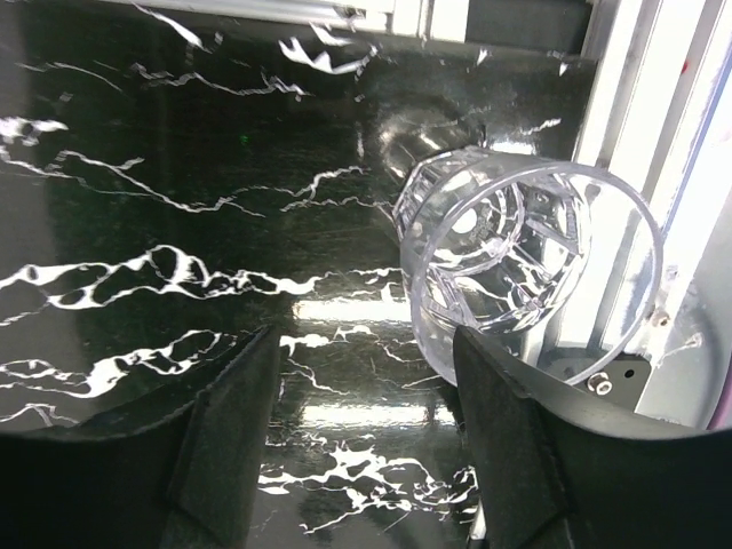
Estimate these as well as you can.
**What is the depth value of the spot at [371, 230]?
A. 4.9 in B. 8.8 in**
B.

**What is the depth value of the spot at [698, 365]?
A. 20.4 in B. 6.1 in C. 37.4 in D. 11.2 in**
D.

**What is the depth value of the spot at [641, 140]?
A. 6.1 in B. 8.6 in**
B.

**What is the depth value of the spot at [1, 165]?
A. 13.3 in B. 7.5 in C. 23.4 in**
B.

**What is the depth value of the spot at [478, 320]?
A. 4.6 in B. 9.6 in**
B.

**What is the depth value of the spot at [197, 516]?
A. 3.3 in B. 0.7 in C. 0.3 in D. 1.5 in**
A.

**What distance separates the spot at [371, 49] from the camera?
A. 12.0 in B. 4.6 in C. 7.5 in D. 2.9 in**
C.

